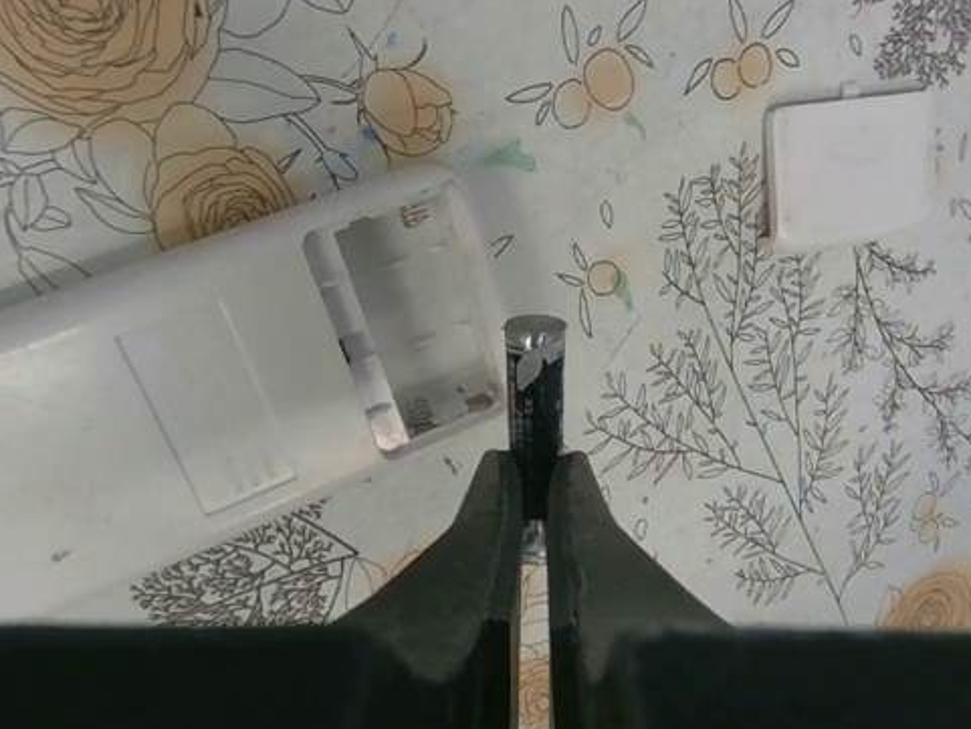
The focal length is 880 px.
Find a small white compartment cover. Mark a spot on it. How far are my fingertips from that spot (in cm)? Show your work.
Where the fingertips would meet: at (536, 469), depth: about 14.9 cm
Small white compartment cover: at (848, 168), depth: about 20.9 cm
Forward = object depth - fingertip depth = 20.9 - 14.9 = 6.0 cm
Right of the fingertips: about 7.4 cm
Down from the fingertips: about -6.4 cm
Distance = sqrt(forward^2 + right^2 + down^2) = sqrt(6.0^2 + 7.4^2 + (-6.4)^2) = 11.5 cm
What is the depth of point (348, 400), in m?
0.166
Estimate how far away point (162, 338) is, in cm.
14.9
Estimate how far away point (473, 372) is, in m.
0.188
